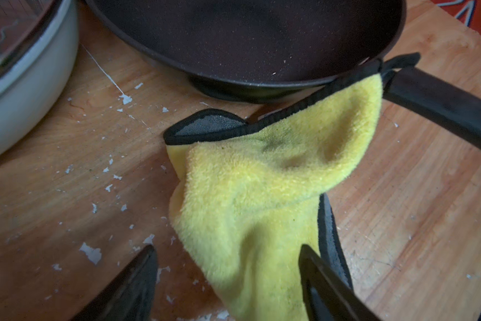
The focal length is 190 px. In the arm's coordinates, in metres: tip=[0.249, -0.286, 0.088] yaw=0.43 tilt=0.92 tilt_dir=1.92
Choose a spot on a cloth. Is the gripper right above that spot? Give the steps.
Cloth: at (259, 183)
Going straight down, the gripper lands at: (216, 250)
Gap right in the image ≈ 0.022 m
Gap up in the image ≈ 0.037 m
Image right, in the arm's axes = (cos(yaw), sin(yaw)) = (cos(0.43), sin(0.43)) = (0.909, 0.417)
Image up, in the arm's axes = (-sin(yaw), cos(yaw)) = (-0.417, 0.909)
Move = gap right * image right + gap up * image up = 0.022 * (0.909, 0.417) + 0.037 * (-0.417, 0.909) = (0.005, 0.043) m
Goal = tip + move = (0.249, -0.286) + (0.005, 0.043) = (0.254, -0.243) m
Distance to move = sqrt(0.005^2 + 0.043^2) = 0.043 m
Lined up (within 0.02 m)? 0.043 >= 0.02, so no
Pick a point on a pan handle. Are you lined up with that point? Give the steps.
Pan handle: at (433, 102)
Going straight down, the gripper lands at: (216, 250)
Gap right in the image ≈ 0.135 m
Gap up in the image ≈ 0.082 m
Image right, in the arm's axes = (cos(yaw), sin(yaw)) = (cos(0.43), sin(0.43)) = (0.909, 0.417)
Image up, in the arm's axes = (-sin(yaw), cos(yaw)) = (-0.417, 0.909)
Move = gap right * image right + gap up * image up = 0.135 * (0.909, 0.417) + 0.082 * (-0.417, 0.909) = (0.089, 0.131) m
Goal = tip + move = (0.249, -0.286) + (0.089, 0.131) = (0.338, -0.155) m
Distance to move = sqrt(0.089^2 + 0.131^2) = 0.158 m
Lined up (within 0.02 m)? 0.158 >= 0.02, so no
